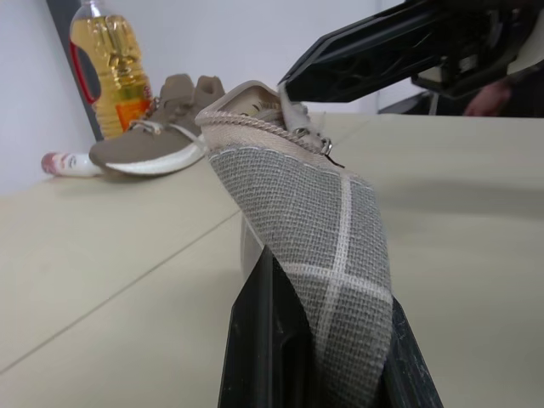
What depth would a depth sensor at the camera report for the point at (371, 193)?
The photo places the point at (371, 193) at a depth of 7.7 centimeters.
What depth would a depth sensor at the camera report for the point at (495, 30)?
The photo places the point at (495, 30) at a depth of 13.7 centimeters.
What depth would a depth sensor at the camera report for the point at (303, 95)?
The photo places the point at (303, 95) at a depth of 14.6 centimeters.
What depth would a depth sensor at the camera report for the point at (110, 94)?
The photo places the point at (110, 94) at a depth of 52.3 centimeters.
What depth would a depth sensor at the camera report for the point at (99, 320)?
The photo places the point at (99, 320) at a depth of 23.1 centimeters.
